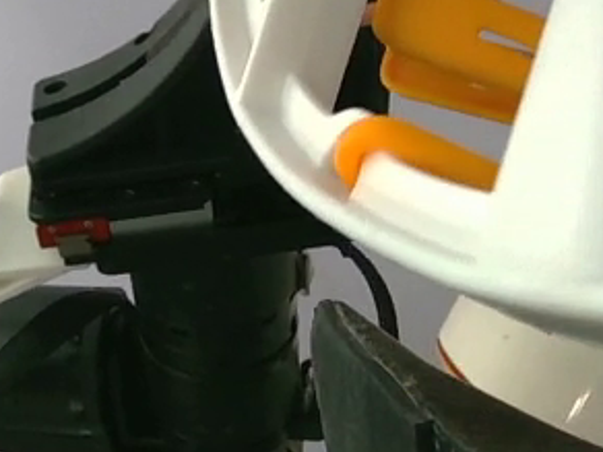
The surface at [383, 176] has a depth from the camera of 12.8 cm.
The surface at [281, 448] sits 31.1 cm from the camera.
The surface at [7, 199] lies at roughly 23.7 cm from the camera.
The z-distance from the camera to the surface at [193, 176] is 22.1 cm.
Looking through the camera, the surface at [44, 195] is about 21.6 cm away.
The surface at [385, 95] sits 22.6 cm from the camera.
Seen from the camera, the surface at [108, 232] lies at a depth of 21.9 cm.
